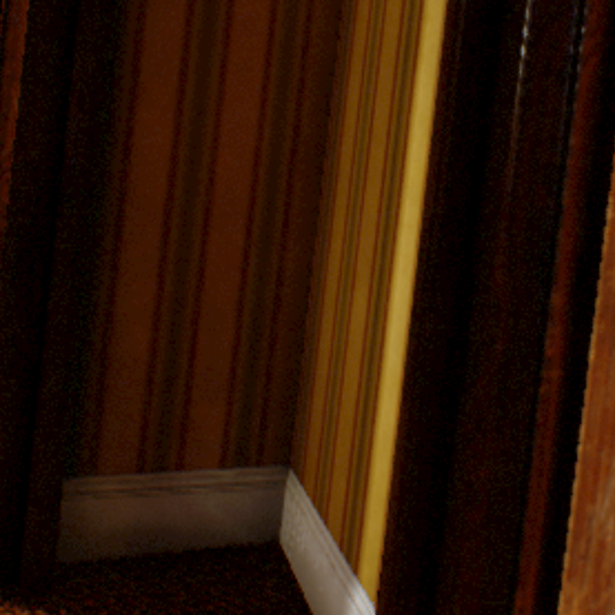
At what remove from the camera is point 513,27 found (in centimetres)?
72

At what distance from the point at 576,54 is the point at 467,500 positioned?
1.64ft

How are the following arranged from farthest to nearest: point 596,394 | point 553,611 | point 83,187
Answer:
point 83,187, point 553,611, point 596,394

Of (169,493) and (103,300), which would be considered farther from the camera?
(169,493)

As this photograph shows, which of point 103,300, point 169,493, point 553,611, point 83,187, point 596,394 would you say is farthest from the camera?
point 169,493

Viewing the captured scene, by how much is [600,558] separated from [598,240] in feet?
1.12

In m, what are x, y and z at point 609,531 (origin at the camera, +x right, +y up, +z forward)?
(0.33, -0.24, 0.76)

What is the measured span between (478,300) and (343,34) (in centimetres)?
85

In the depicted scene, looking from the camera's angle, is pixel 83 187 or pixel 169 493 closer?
pixel 83 187

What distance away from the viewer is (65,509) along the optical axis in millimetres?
1502

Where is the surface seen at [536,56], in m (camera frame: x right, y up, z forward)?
(0.24, 0.27, 0.70)

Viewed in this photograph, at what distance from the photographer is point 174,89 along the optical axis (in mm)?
1385

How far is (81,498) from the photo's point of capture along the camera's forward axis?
4.94 feet

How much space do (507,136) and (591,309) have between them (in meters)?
0.21

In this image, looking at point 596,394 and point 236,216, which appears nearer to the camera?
point 596,394

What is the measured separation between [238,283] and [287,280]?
0.33ft

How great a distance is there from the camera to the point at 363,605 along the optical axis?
3.83 ft

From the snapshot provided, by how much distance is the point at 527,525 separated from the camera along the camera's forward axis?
2.53ft

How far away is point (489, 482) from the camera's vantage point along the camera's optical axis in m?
0.78

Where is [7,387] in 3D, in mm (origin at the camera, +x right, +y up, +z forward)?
(-505, -124, 1373)

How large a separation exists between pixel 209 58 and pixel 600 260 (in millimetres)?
959

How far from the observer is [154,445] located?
1529 mm

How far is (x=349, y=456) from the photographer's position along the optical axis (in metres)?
1.27
